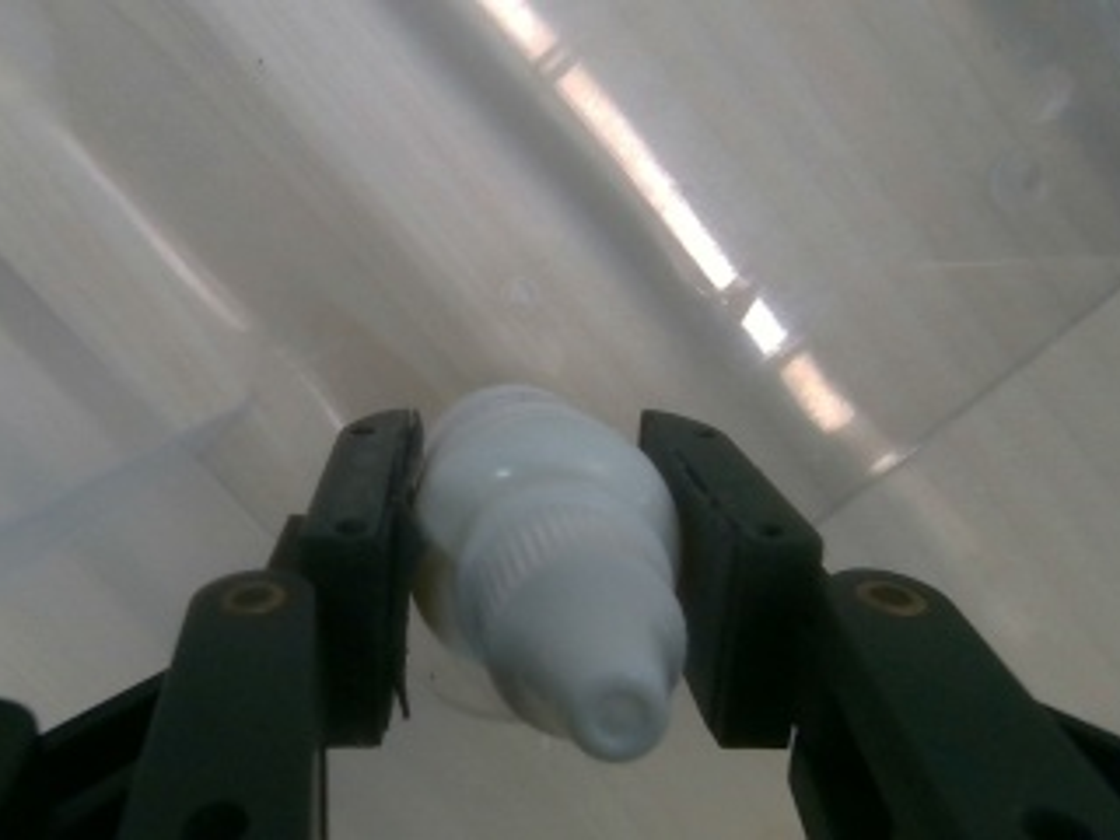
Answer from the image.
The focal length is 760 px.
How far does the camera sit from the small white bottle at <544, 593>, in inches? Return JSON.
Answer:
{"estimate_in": 2.7}
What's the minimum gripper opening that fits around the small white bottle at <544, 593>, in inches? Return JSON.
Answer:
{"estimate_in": 1.1}
